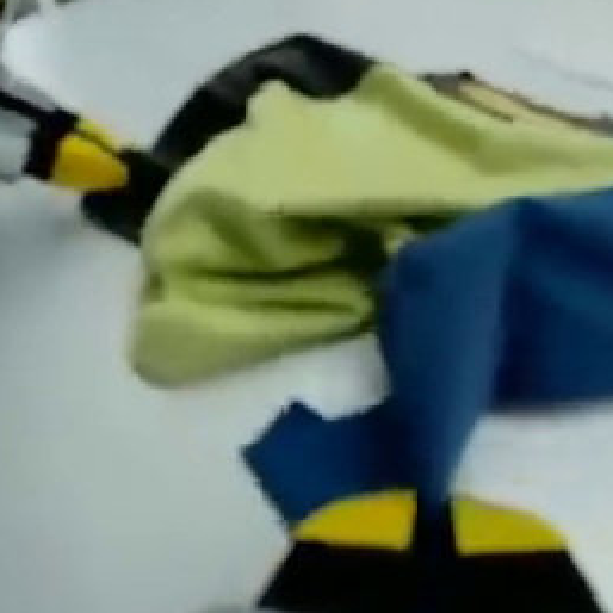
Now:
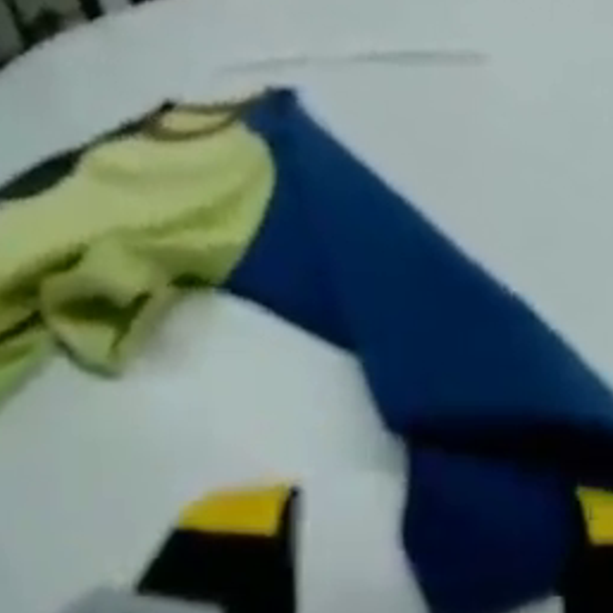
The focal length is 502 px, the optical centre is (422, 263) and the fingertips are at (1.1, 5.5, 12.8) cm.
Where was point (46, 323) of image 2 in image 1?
[364, 280]
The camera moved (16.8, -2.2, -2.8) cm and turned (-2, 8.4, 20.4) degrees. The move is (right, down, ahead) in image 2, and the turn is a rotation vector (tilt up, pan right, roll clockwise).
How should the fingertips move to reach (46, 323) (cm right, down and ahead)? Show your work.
In image 1: (364, 280)
Lens distortion: too large to triangulate
Estimated depth ≈ 23.0 cm
Right of the camera ≈ -21.8 cm
Down from the camera ≈ 3.5 cm
From the fingertips = (right, down, depth) − fingertips = (-21.8, 3.5, 23.0) − (1.1, 5.5, 12.8) = (-22.9, -2.0, 10.2) cm
Between the fingers? no
